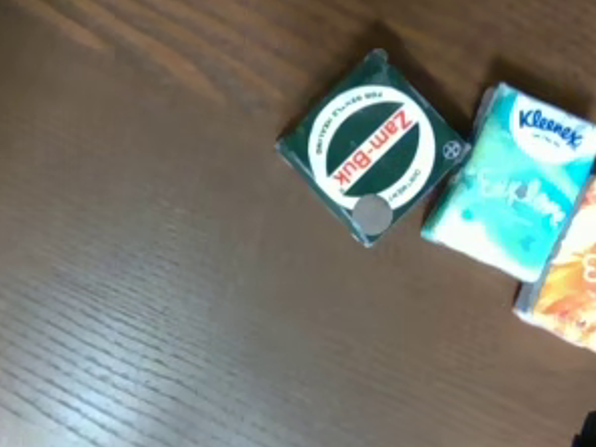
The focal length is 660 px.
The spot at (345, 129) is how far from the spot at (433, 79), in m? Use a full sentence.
The 3D distance between the spot at (433, 79) and the spot at (345, 129) comes to 0.058 m.
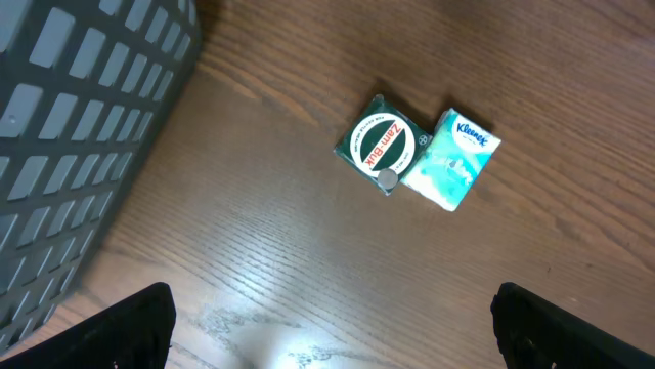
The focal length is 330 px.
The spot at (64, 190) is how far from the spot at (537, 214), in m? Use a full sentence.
The 3D distance between the spot at (537, 214) and the spot at (64, 190) comes to 0.380 m.
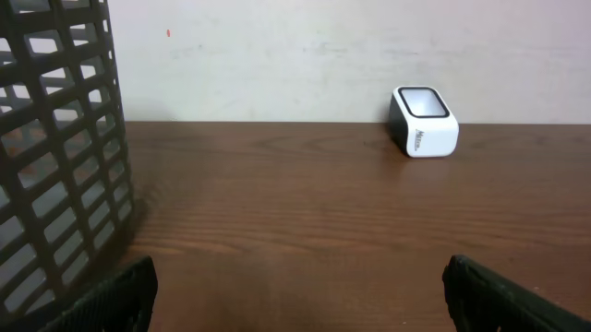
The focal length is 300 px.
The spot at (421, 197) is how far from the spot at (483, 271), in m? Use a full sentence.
The 3D distance between the spot at (483, 271) and the spot at (421, 197) comes to 0.350 m.
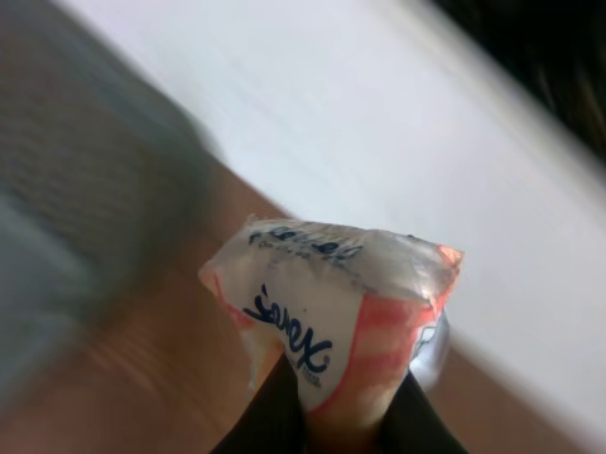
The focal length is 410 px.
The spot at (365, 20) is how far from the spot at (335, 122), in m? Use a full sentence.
The 3D distance between the spot at (335, 122) and the spot at (365, 20) comes to 0.142 m.
